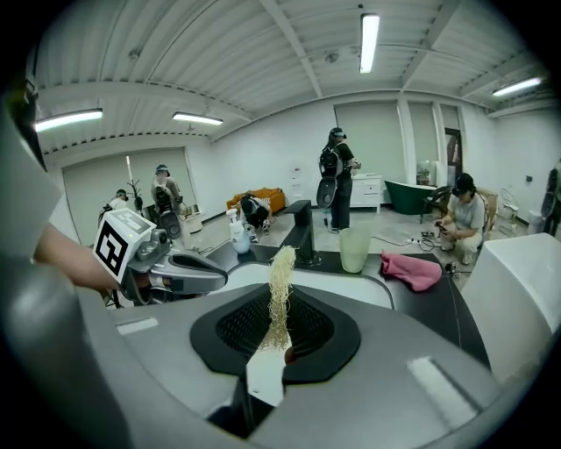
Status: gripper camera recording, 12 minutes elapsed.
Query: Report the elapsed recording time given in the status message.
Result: 12 minutes
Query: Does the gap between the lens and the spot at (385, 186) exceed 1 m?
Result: yes
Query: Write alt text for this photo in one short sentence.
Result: Fisheye view from a gripper near a sink, with several people working in a bright white room.
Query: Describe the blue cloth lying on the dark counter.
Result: The cloth on the dark counter is pink, not blue.
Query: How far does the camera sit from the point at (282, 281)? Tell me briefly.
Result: Close to 0.09 m.
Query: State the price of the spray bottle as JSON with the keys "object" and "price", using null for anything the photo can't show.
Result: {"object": "spray bottle", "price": null}
